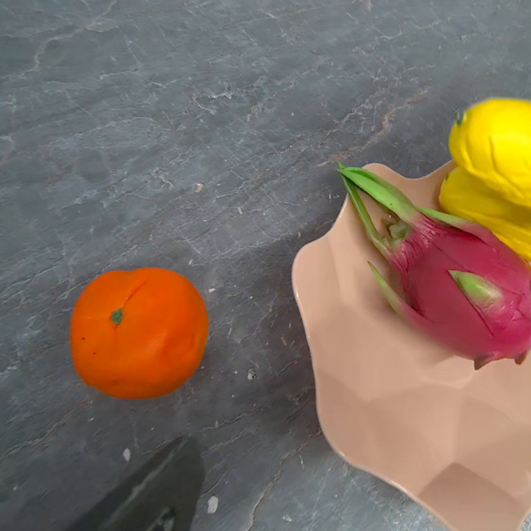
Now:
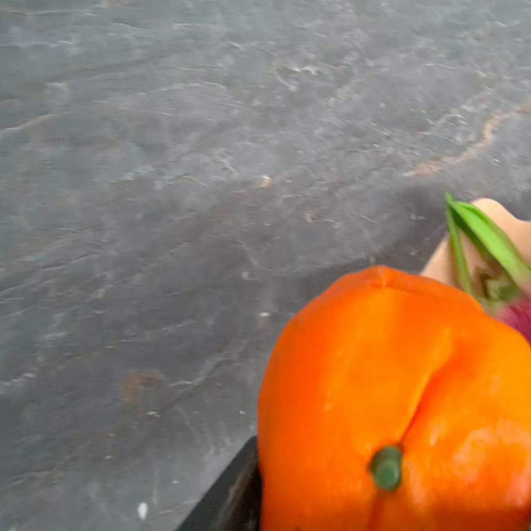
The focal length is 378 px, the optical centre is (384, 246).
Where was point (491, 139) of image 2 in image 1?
[390, 127]
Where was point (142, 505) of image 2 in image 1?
[126, 450]
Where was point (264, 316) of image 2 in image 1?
[211, 291]
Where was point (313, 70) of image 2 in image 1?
[228, 95]
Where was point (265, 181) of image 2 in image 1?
[199, 187]
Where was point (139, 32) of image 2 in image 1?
[71, 86]
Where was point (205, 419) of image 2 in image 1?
hidden
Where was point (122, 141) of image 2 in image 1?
[68, 174]
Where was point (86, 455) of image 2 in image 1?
[71, 421]
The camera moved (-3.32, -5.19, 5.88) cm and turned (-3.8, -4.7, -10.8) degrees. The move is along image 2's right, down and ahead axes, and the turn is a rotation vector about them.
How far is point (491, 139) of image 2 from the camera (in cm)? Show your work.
Match in image 1: (390, 127)
Lens distortion: small, but non-square pixels can throw off triangulation
Depth by eye: about 34.8 cm
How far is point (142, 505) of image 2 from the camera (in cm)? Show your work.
Match in image 1: (126, 450)
Lens distortion: small, but non-square pixels can throw off triangulation
Depth by eye: about 19.2 cm
